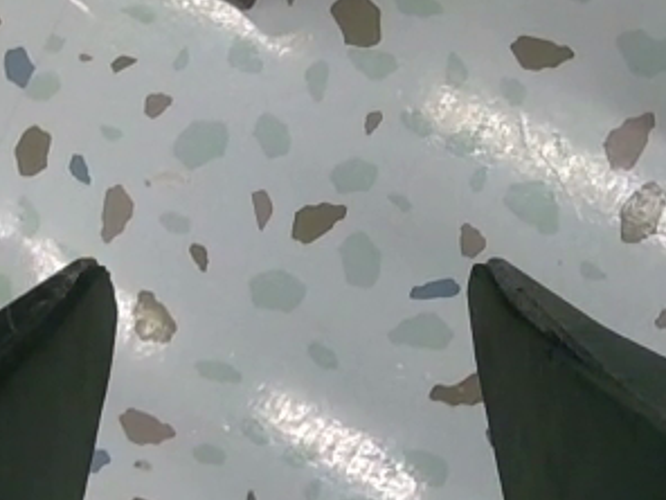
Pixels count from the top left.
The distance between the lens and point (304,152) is 305 mm.
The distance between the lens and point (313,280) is 306 mm.
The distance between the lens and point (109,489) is 323 mm.
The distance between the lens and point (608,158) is 286 mm.
